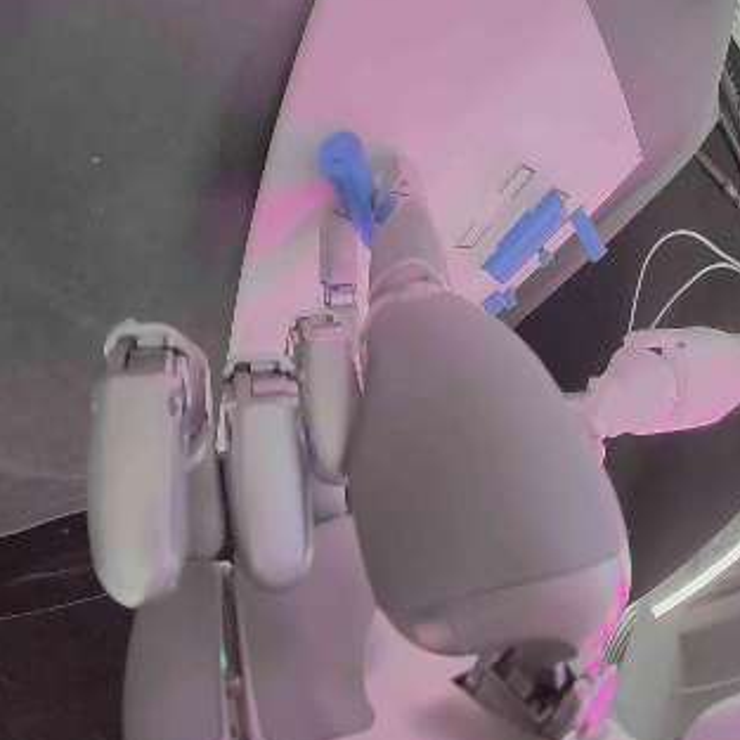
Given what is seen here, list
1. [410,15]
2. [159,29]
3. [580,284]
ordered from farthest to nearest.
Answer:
[580,284] > [410,15] > [159,29]

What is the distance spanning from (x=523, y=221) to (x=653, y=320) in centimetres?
68.5

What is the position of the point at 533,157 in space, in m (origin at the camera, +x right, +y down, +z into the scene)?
(0.092, -0.096, 0.148)

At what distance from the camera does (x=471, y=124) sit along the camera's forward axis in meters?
0.109

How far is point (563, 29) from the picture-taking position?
8.1cm

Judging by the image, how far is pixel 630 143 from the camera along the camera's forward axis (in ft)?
0.641

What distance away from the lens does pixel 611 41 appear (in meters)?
0.092

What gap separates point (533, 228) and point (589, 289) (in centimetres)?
66.8

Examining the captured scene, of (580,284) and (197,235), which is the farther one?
(580,284)

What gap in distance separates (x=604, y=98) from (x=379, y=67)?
0.160 meters

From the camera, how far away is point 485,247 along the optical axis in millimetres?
188

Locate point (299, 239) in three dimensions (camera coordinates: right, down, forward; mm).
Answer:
(-30, -42, 125)

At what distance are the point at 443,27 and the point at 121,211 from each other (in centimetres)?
10.7

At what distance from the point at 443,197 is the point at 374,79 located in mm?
73

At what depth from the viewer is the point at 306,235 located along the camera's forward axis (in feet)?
0.407

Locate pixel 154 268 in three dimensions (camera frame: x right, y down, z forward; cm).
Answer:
(-8.0, -2.7, 10.0)

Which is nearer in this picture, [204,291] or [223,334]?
[204,291]

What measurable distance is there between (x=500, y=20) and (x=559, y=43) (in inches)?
1.60

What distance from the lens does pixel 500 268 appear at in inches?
7.64

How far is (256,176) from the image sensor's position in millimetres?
94

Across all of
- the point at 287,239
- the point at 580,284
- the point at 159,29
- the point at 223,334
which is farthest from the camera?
the point at 580,284

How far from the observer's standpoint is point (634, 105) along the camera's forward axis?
0.486ft

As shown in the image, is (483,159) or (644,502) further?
(644,502)
